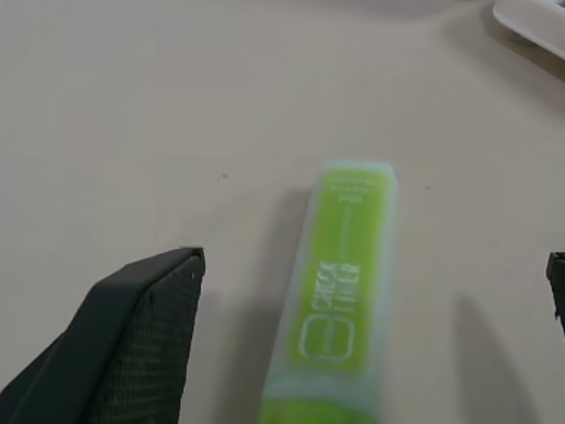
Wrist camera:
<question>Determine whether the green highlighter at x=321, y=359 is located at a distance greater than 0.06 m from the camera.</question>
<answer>yes</answer>
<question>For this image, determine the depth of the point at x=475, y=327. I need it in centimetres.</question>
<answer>13.2 cm</answer>
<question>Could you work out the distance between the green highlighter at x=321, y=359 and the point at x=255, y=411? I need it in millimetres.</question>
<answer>24 mm</answer>
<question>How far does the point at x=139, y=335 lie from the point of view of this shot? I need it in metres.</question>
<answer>0.072 m</answer>
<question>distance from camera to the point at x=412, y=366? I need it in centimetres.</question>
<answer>12.7 cm</answer>
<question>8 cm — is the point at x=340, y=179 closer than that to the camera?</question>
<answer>no</answer>
